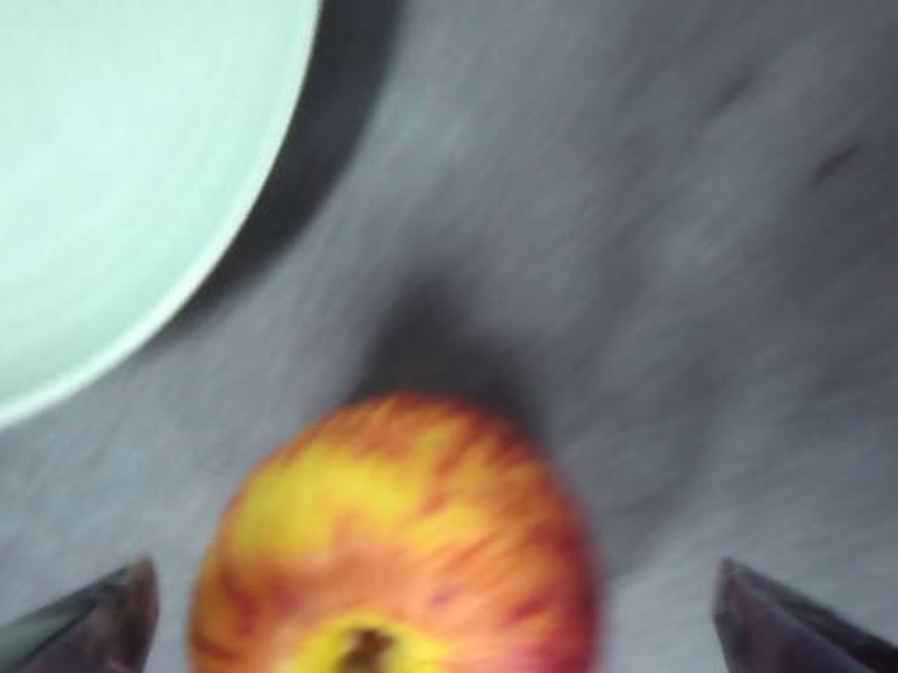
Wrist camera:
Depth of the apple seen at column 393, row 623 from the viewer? Approx. 11.9 cm
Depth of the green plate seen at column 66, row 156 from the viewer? Approx. 16.8 cm
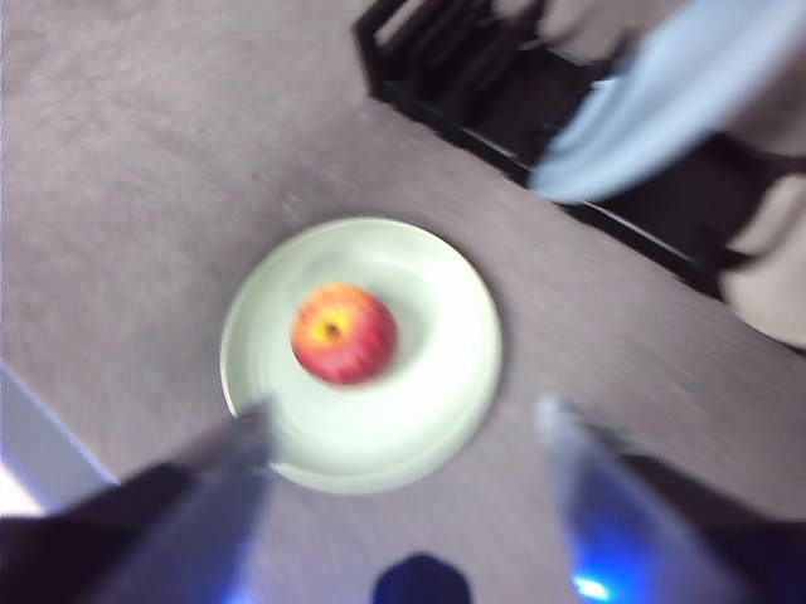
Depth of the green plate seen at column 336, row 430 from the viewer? Approx. 41.0 cm
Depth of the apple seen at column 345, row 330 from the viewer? Approx. 36.4 cm
